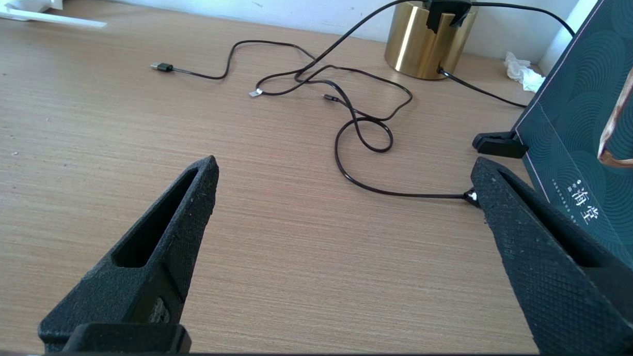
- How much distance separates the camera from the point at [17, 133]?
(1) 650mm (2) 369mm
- (2)
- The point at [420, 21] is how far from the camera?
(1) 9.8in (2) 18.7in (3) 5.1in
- (2)
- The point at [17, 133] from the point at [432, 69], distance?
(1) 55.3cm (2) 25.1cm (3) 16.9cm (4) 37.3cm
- (1)
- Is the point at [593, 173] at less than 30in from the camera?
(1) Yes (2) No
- (1)
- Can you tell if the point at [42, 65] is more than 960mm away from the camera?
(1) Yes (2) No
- (2)
